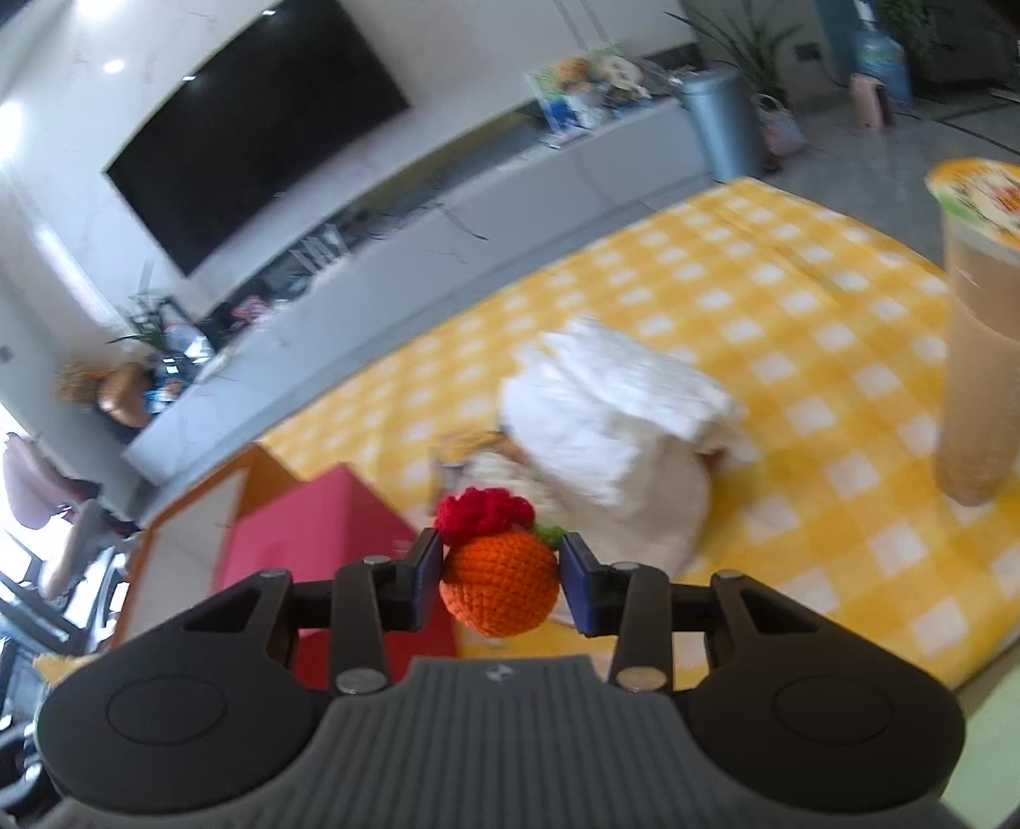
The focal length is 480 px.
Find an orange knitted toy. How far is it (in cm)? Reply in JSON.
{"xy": [501, 583], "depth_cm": 11.9}
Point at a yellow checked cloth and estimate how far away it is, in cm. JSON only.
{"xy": [813, 315], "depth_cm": 30.1}
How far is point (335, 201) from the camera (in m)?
1.555
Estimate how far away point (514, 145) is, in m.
1.511
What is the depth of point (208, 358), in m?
1.796
